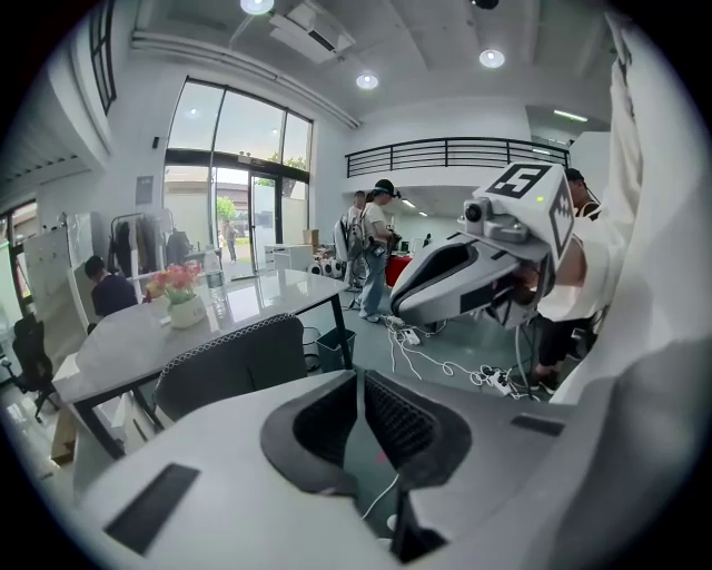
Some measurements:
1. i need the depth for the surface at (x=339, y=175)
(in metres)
4.74 metres.
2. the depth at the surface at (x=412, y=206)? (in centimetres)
532 centimetres.
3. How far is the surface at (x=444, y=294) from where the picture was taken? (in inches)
4 inches.
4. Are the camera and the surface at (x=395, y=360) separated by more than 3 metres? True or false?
False.
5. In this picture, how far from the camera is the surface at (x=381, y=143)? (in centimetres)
409 centimetres.
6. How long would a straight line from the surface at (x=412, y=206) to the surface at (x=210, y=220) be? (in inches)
225 inches.
